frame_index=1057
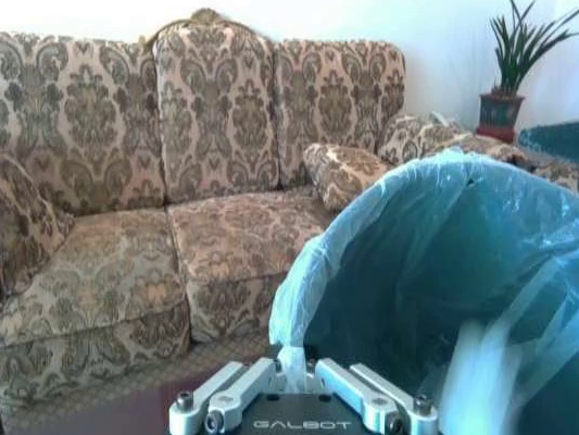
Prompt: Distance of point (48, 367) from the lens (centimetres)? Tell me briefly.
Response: 89.9 centimetres or so.

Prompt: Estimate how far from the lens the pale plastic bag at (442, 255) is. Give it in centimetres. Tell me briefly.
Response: Looks like 28.0 centimetres.

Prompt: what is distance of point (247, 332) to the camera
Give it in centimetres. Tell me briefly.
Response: About 112.3 centimetres.

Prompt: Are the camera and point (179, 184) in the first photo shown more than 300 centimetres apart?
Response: No

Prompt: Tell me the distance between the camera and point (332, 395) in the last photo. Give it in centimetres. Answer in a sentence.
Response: That's 16.8 centimetres.

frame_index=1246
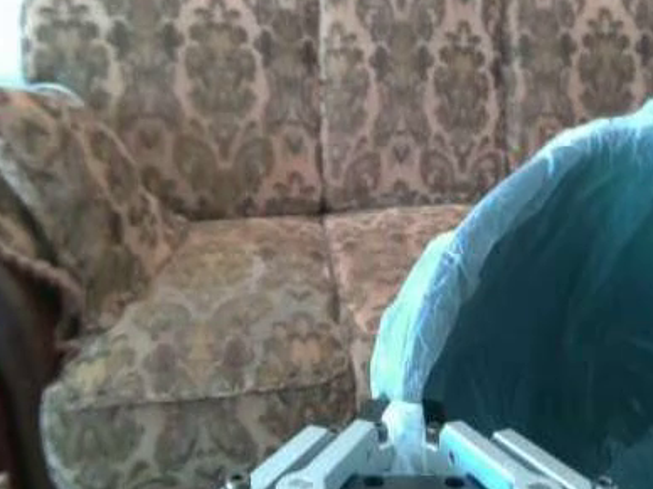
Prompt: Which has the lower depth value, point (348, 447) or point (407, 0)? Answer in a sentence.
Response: Point (348, 447) sits closer.

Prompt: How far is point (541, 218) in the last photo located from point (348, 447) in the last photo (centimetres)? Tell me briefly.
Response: Somewhere around 13.2 centimetres.

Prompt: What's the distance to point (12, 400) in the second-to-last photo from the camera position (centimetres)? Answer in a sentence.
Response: The depth is 89.0 centimetres.

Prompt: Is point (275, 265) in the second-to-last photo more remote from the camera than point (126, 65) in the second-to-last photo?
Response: No

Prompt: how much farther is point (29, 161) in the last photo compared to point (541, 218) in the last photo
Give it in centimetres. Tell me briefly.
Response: About 77.5 centimetres further away.

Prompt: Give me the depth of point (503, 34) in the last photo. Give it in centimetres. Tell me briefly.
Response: 154.3 centimetres from the camera.

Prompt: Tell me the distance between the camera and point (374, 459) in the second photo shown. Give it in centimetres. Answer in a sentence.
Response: It's roughly 18.5 centimetres from the lens.

